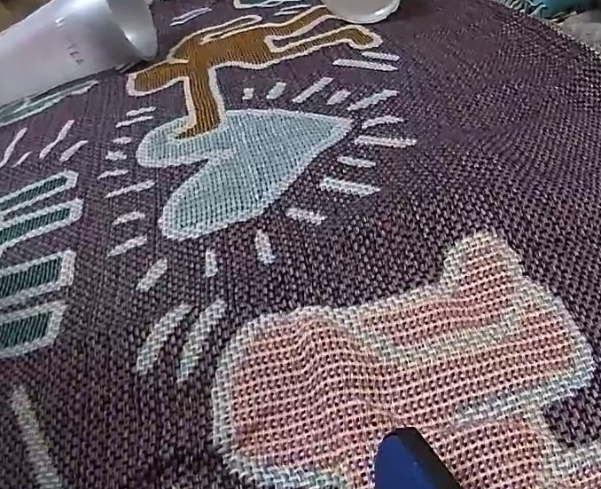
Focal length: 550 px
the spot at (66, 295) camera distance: 8 in
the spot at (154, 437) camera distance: 6 in
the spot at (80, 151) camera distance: 12 in
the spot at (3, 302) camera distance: 8 in
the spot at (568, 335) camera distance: 6 in
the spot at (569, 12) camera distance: 12 in
